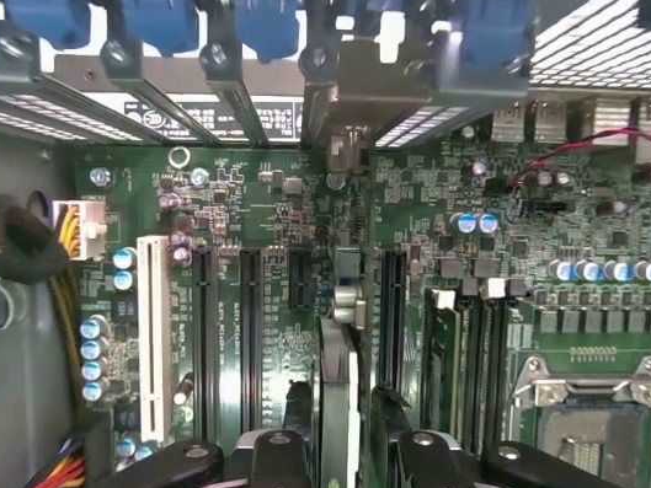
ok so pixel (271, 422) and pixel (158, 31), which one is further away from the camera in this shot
Pixel (271, 422).
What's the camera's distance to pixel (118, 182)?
20.3 centimetres.
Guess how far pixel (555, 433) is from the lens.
22.3 centimetres.
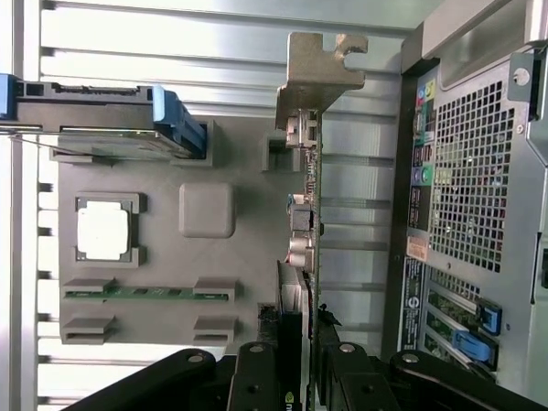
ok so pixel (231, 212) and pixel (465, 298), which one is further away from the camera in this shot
Pixel (465, 298).
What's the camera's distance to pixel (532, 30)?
17.7 centimetres.
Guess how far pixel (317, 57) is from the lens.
10.8 centimetres.
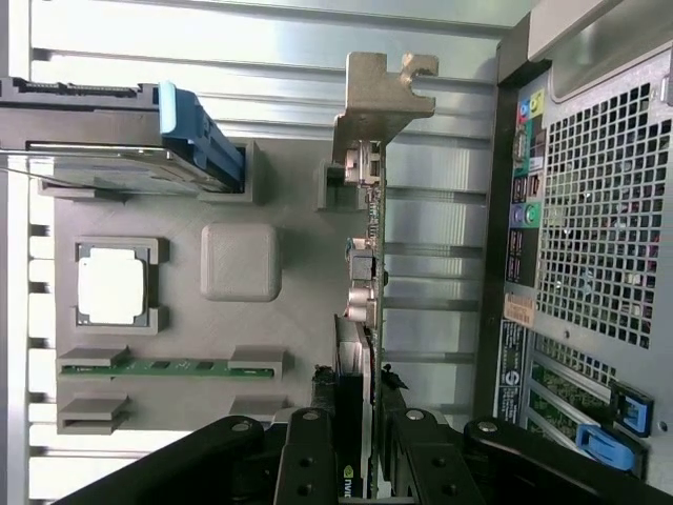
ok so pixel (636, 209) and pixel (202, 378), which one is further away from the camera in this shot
Pixel (202, 378).
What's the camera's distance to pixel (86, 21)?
28.1 centimetres.
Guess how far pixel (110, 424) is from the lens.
26.9 centimetres.
